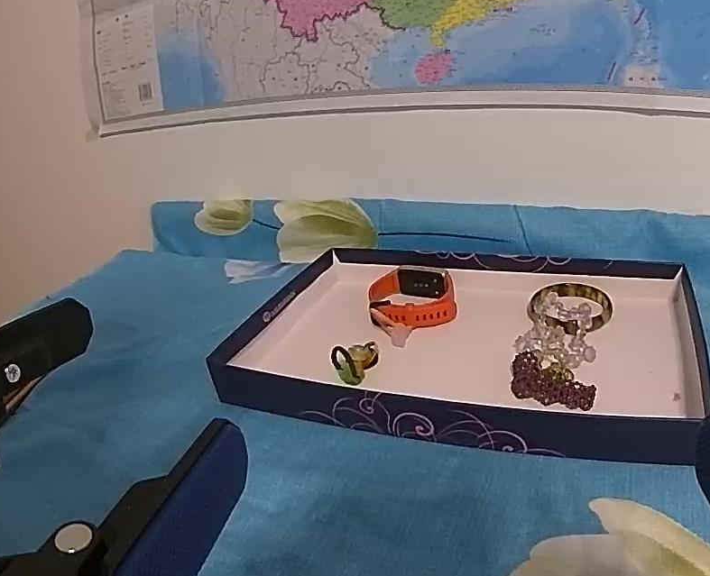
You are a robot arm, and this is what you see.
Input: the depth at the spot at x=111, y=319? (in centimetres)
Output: 48.5 centimetres
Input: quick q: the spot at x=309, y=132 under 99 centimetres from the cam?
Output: yes
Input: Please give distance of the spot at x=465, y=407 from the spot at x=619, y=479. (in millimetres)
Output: 87 millimetres
